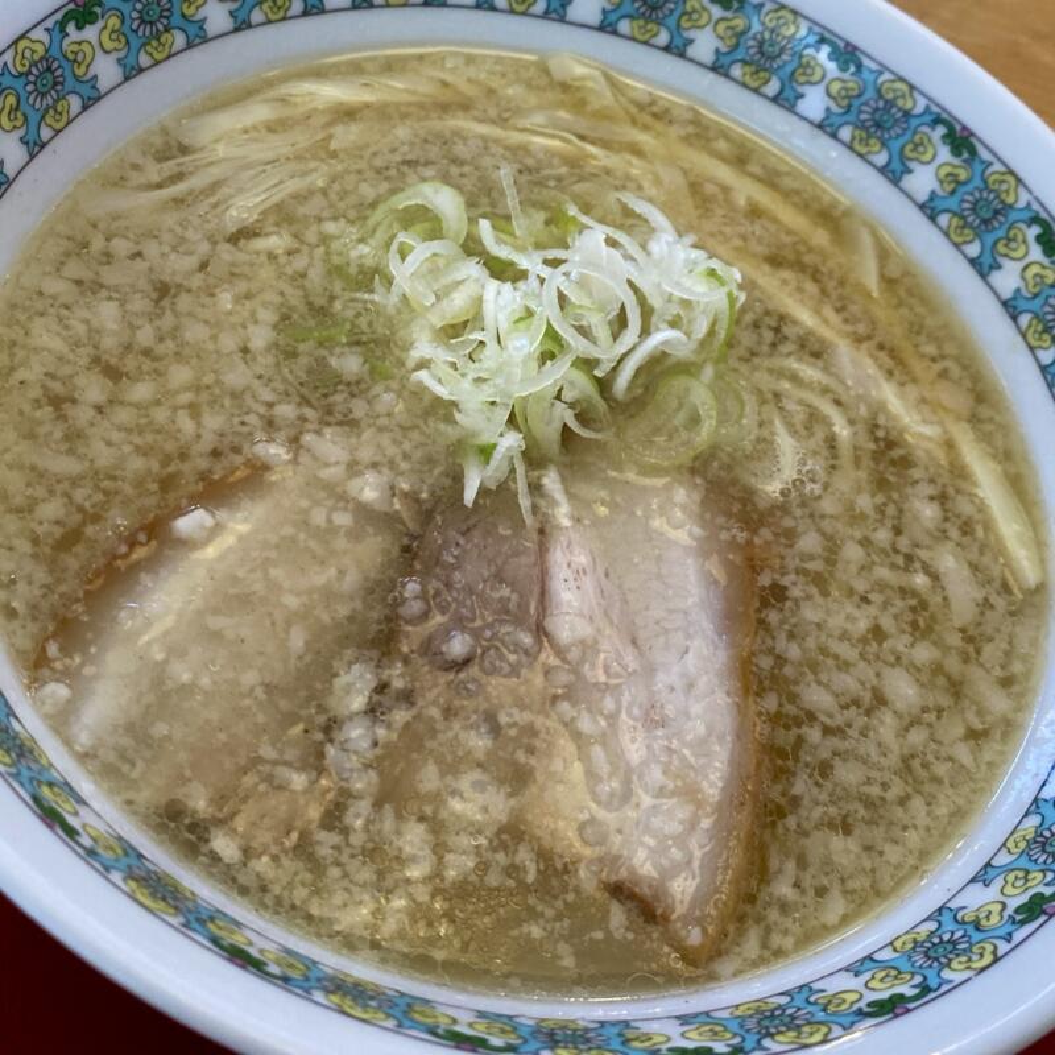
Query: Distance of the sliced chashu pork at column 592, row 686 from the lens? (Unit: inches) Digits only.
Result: 10.9
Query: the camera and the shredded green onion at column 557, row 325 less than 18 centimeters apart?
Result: No
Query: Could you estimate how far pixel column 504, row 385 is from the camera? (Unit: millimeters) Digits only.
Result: 286
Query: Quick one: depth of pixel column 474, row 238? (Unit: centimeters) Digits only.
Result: 31.1
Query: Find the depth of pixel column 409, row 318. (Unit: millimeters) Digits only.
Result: 299
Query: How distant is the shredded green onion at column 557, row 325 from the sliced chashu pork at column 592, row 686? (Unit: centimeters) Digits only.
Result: 6.1
